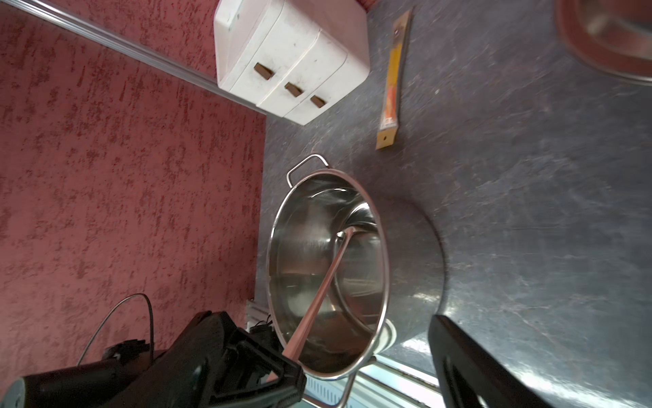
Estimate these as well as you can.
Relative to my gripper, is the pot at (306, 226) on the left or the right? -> left
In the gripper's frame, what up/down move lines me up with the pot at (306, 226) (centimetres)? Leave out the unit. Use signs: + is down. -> 16.0
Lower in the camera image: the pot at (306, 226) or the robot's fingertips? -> the robot's fingertips
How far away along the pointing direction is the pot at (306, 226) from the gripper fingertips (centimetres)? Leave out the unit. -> 32.8
